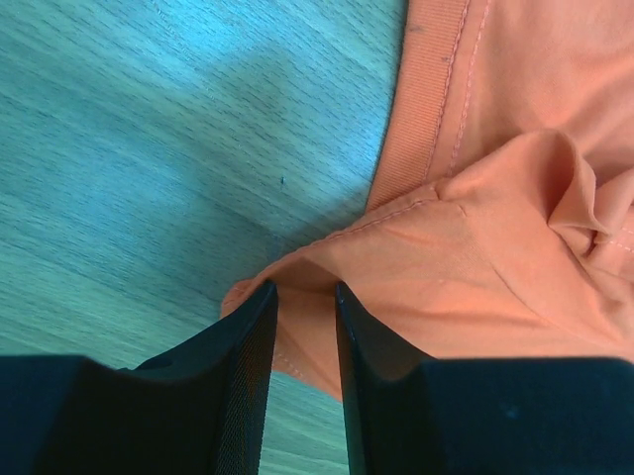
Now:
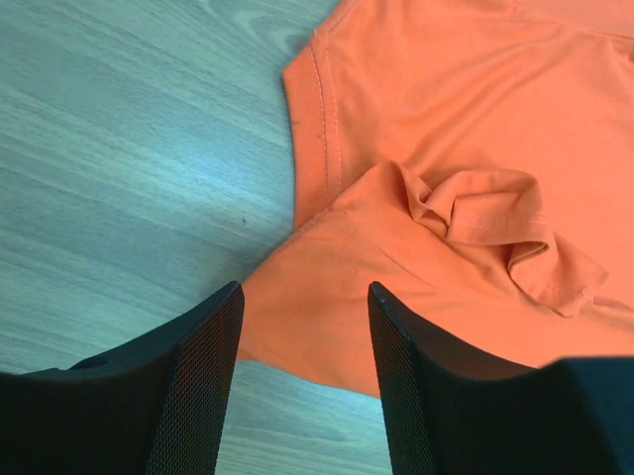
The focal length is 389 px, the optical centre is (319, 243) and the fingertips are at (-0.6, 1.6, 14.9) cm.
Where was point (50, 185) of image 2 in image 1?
out of view
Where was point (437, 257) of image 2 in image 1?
[557, 279]
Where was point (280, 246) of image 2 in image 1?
[338, 230]
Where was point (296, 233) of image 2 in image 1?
[370, 214]
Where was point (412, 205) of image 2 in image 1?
[564, 206]
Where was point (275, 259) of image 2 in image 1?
[327, 246]
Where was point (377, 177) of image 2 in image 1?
[525, 153]
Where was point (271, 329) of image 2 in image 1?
[312, 337]
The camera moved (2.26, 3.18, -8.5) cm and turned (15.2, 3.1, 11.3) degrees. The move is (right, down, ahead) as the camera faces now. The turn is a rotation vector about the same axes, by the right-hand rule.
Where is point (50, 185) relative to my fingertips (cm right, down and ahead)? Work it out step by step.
Same point in image 1: out of view, so can't triangulate
Depth ~ 19.8 cm
Right of the camera ~ -13.9 cm
Down from the camera ~ -3.0 cm
Offset = (right, down, depth) - fingertips = (-13.9, -3.0, 19.8) - (-0.6, 1.6, 14.9) = (-13.3, -4.6, 4.9) cm
Between the fingers? no
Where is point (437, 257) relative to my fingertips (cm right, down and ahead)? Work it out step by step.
Same point in image 1: (557, 279)
Lens distortion: small
Corrected for the turn = (557, 279) rotated by (-15.2, -3.1, -11.3) degrees = (551, 337)
Shift in x = 551 - 437 = 114 px
Pixels from centre = 551 - 319 = 232 px
Depth = (focal length * move right - pixels from centre * move ahead) / shift = (389 * 2.26 - 232 * (-8.5)) / 114 = (879.14 - (-1972)) / 114 = 2851.14 / 114 = 25.0 cm
Right of the camera = (x - centre x) * depth / focal length = (437 - 319) * 25.0 / 389 = 7.6 cm
Down from the camera = (y - centre y) * depth / focal length = (257 - 243) * 25.0 / 389 = 0.9 cm
Offset = (right, down, depth) - fingertips = (7.6, 0.9, 25.0) - (-0.6, 1.6, 14.9) = (8.2, -0.7, 10.1) cm
Between the fingers? no
